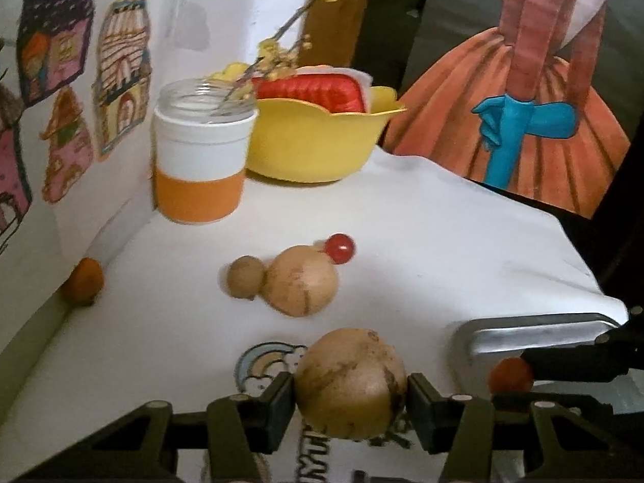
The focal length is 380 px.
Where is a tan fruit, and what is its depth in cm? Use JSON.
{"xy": [349, 383], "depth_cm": 13.5}
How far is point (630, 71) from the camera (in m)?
0.572
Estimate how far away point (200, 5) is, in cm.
24.6
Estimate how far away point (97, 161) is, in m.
0.181
